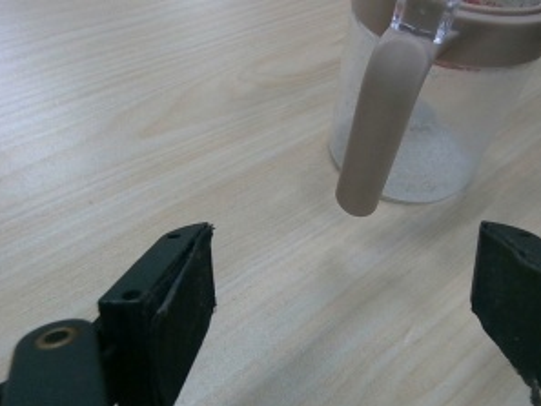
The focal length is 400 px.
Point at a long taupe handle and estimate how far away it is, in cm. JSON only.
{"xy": [383, 110], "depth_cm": 12.2}
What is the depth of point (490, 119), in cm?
16.1
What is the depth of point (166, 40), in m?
0.268
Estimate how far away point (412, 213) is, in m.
0.194
